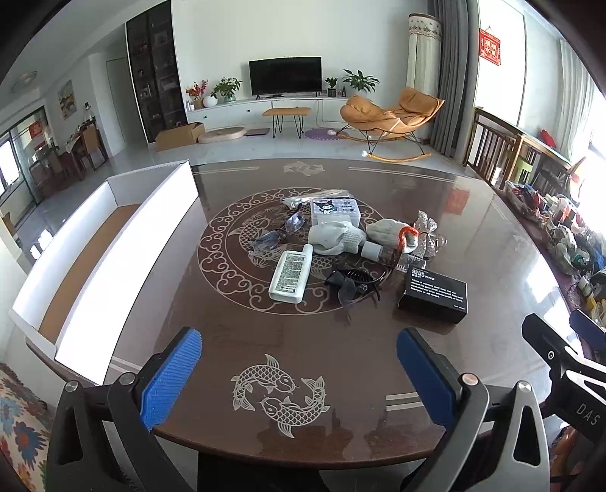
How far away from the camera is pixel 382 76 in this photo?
209.6 centimetres

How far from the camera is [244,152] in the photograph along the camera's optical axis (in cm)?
219.5

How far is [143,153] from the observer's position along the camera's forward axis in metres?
2.762

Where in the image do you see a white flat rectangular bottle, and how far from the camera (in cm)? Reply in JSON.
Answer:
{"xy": [290, 273], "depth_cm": 35.6}

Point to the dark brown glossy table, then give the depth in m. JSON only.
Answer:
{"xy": [474, 234], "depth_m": 0.456}

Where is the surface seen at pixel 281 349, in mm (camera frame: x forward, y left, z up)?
(287, 20, -113)

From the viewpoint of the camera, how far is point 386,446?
192mm

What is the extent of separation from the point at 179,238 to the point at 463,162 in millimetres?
2763

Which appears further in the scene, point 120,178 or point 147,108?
point 147,108

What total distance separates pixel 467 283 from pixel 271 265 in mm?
372

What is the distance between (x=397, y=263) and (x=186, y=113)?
349.9 centimetres

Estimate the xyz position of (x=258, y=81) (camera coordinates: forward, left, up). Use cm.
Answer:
(233.5, 50.5, 234.7)

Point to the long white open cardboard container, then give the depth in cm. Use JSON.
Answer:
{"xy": [151, 234], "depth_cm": 38.8}

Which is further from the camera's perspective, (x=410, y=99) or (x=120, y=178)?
(x=410, y=99)

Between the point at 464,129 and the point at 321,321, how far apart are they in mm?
2704

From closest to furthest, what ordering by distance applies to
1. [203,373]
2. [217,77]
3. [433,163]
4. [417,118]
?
[203,373] → [417,118] → [433,163] → [217,77]

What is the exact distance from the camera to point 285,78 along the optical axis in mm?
2291

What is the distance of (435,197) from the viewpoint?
556 millimetres

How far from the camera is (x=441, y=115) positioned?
188.3 centimetres

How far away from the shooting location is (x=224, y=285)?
35.9cm
